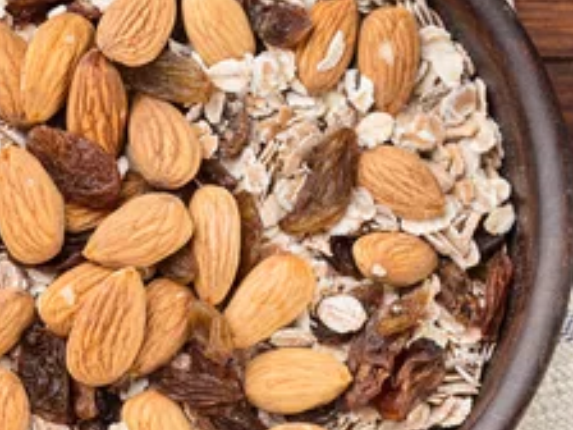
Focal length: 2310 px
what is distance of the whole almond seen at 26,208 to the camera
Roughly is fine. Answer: 45 centimeters
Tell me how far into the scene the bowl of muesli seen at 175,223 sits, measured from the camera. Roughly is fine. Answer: 45 centimeters
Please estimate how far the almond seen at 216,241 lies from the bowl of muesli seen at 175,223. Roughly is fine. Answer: 1 centimeter
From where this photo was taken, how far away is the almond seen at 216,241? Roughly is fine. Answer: 46 centimeters
